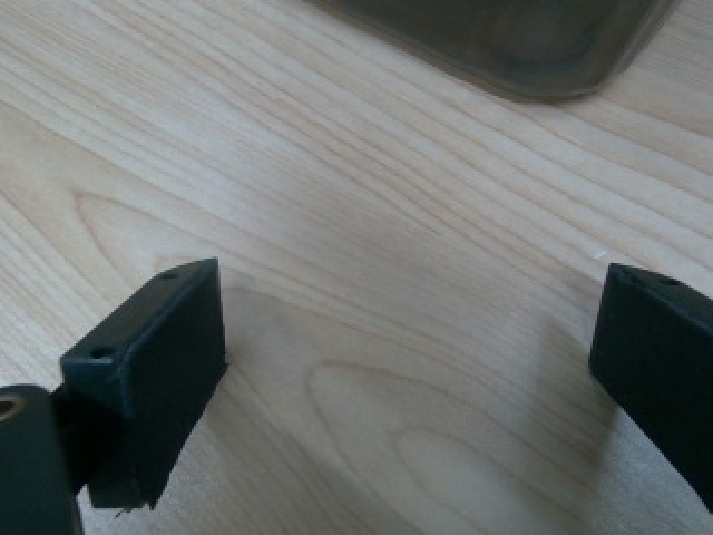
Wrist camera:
how far is the spot at pixel (691, 244) from the spot at pixel (21, 45) in real life
19.8 cm.
What's the depth to the spot at pixel (473, 63)?
14.1 cm.
What depth would a depth sensor at the camera report for the spot at pixel (90, 273)?
11.2 cm.
How far off is the spot at pixel (250, 248) from the spot at pixel (7, 201)?
6.5 cm.
What's the depth to the spot at pixel (250, 248)?
11.5 cm.
I'd like the distance from the camera to the spot at pixel (691, 244).
11.5 cm.
